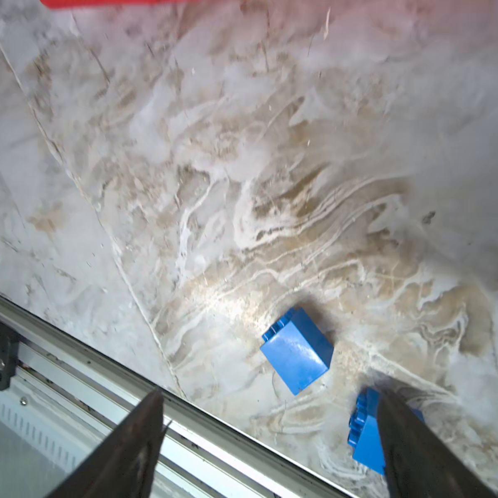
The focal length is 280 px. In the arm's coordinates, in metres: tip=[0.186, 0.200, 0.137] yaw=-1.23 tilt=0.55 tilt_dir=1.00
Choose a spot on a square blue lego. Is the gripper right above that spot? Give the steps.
Square blue lego: at (363, 422)
Spot straight below the gripper: (325, 311)
Gap right in the picture ≈ 0.028 m
Gap up in the picture ≈ -0.058 m
Picture right, in the arm's axes = (cos(yaw), sin(yaw)) = (cos(-1.23), sin(-1.23)) = (0.334, -0.942)
Picture up, in the arm's axes = (-sin(yaw), cos(yaw)) = (0.942, 0.334)
Move = gap right · picture right + gap up · picture up = 0.028 · (0.334, -0.942) + (-0.058) · (0.942, 0.334) = (-0.045, -0.046) m
New position = tip + move = (0.186, 0.200) + (-0.045, -0.046) = (0.141, 0.154) m
Length of the move = √((-0.045)² + (-0.046)²) = 0.064 m
Lined up (within 0.02 m)? 0.064 ≥ 0.02, so no
